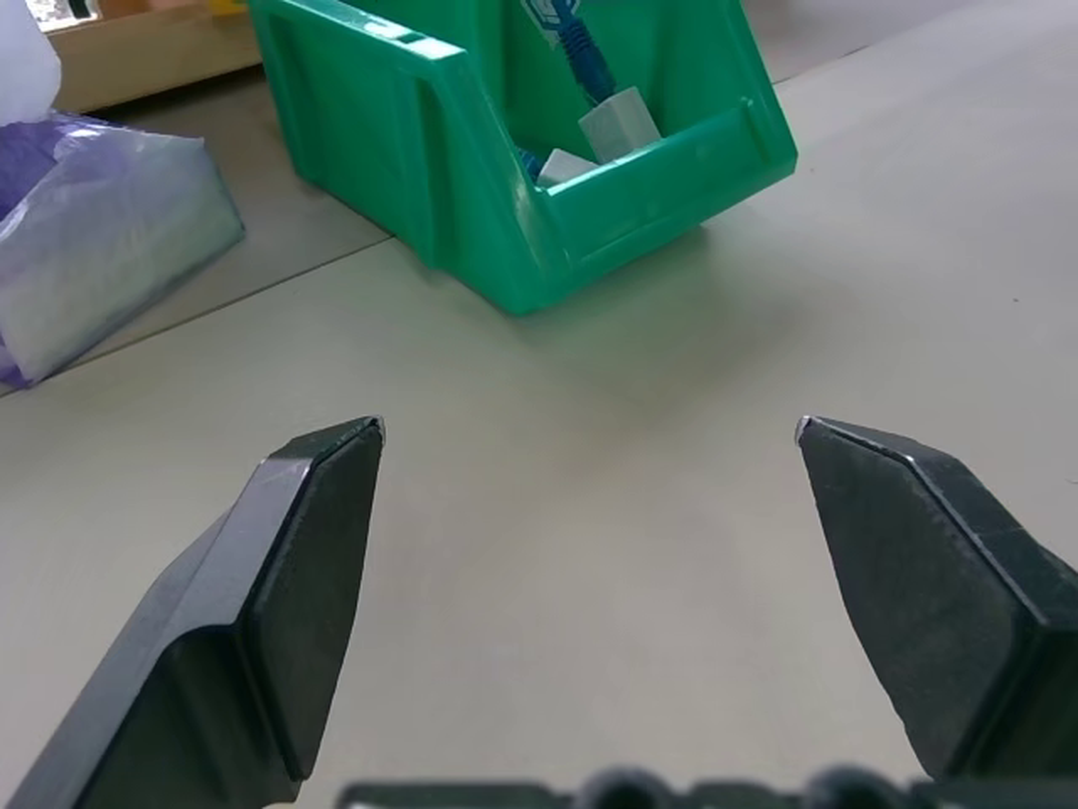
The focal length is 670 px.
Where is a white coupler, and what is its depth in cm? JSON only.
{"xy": [619, 123], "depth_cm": 23.5}
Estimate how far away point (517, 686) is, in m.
0.131
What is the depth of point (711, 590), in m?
0.145
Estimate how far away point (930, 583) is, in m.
0.073
